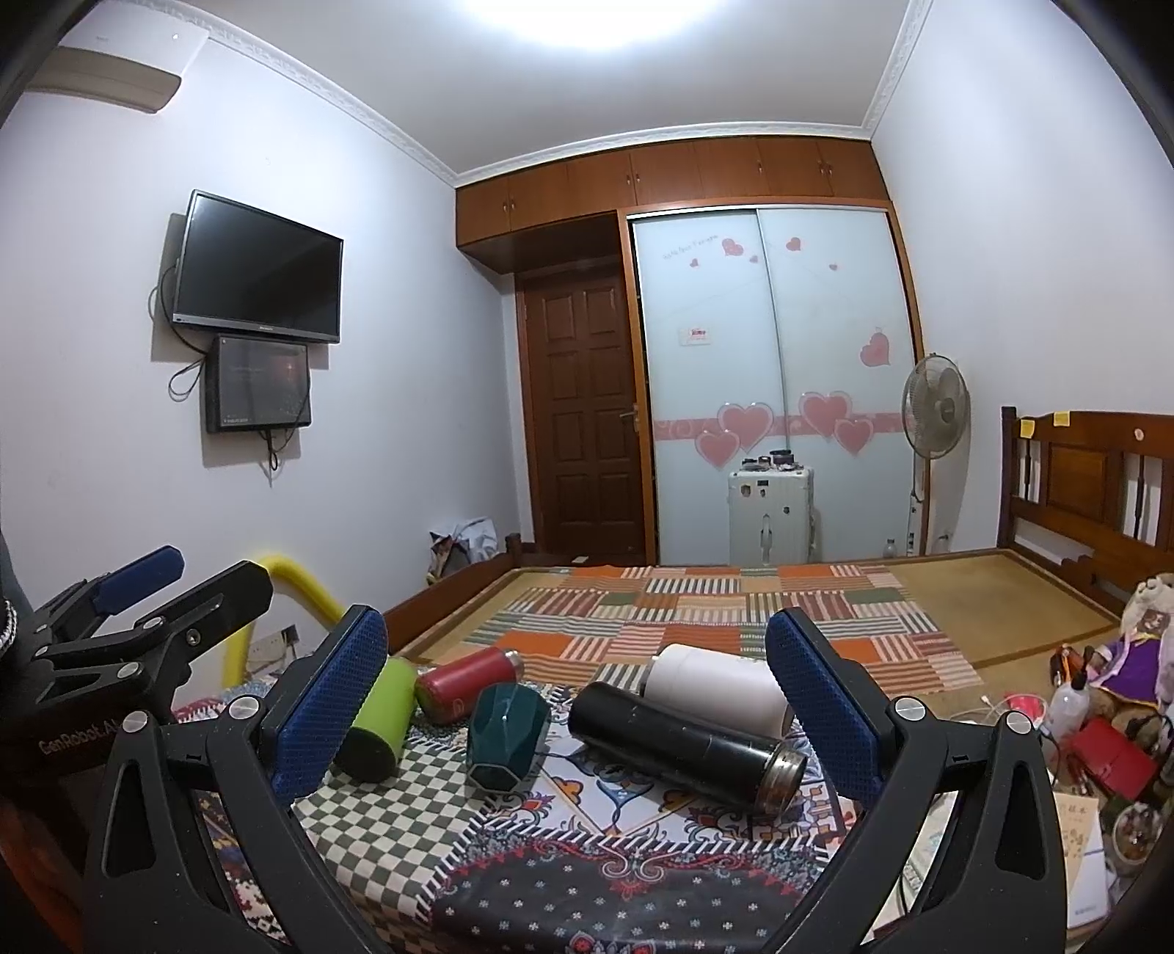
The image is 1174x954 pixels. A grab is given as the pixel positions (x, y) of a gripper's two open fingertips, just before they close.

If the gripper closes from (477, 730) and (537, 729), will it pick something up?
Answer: No

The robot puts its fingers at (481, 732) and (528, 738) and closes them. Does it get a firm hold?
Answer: No

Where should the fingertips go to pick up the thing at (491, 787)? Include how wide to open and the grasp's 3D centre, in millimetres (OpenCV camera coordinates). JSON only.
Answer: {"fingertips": [[463, 729], [549, 740]], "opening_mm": 81, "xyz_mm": [-60, 217, 351]}

